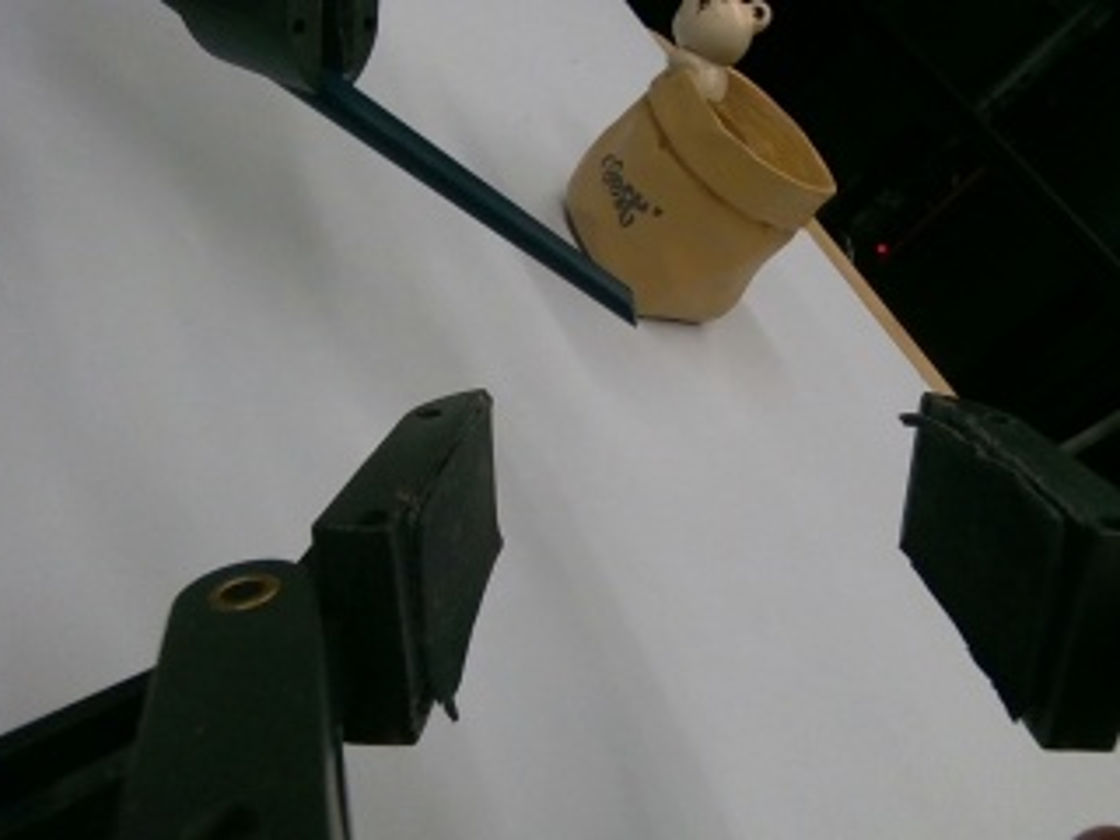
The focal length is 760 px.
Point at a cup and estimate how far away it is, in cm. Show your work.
Position in the image: (691, 201)
Opposite edges: (637, 98), (789, 238)
Apparent size = √((789 - 637)² + (238 - 98)²) = 207 px
True size ≈ 7.6 cm
Depth = focal length × true size / apparent size = 760 × 7.6 / 207 = 27.9 cm
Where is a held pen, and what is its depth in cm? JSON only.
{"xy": [474, 187], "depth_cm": 13.6}
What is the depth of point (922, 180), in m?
1.947
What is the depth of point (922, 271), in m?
1.906
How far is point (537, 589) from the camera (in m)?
0.187
